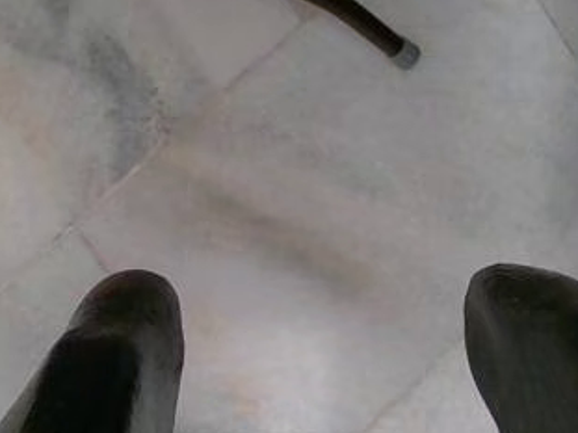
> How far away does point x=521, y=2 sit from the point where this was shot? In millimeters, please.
The depth is 755 mm.
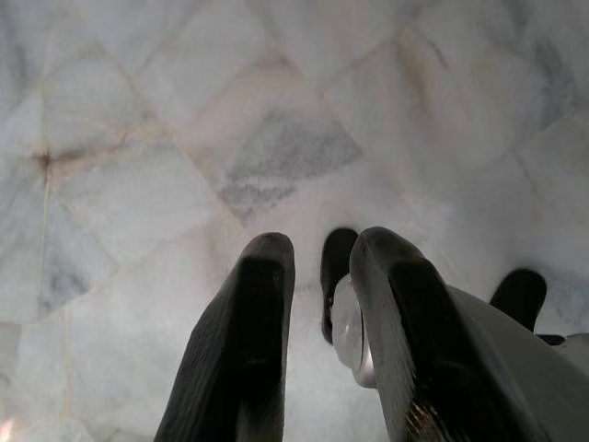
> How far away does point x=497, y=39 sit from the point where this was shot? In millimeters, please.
The depth is 628 mm.
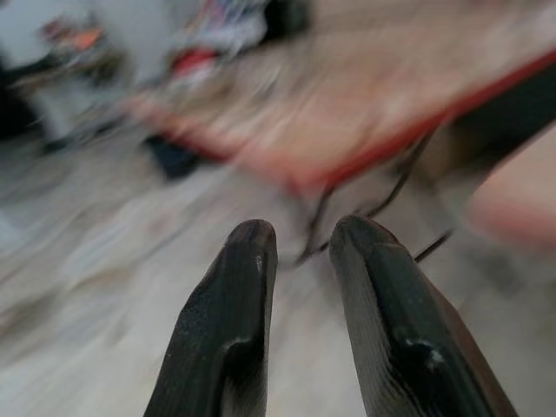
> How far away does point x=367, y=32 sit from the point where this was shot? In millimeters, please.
The depth is 814 mm.
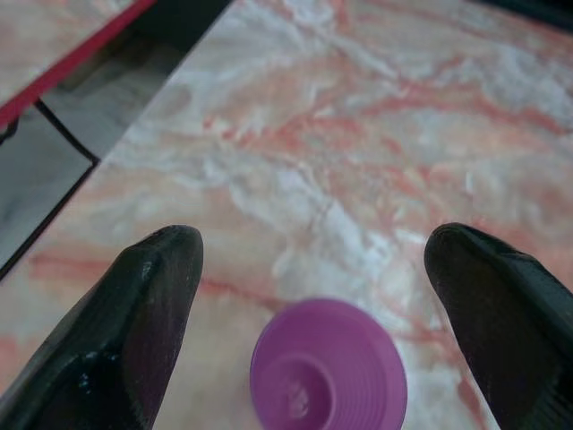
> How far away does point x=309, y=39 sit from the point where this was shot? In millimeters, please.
The depth is 485 mm.
